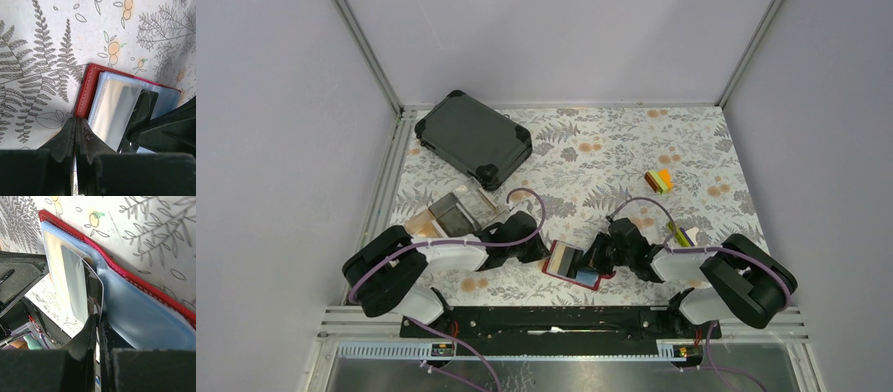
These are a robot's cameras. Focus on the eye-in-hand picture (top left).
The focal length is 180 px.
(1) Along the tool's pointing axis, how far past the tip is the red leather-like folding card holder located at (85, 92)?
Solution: 0.017 meters along the approach axis.
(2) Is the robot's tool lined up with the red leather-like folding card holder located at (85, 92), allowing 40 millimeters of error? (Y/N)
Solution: Y
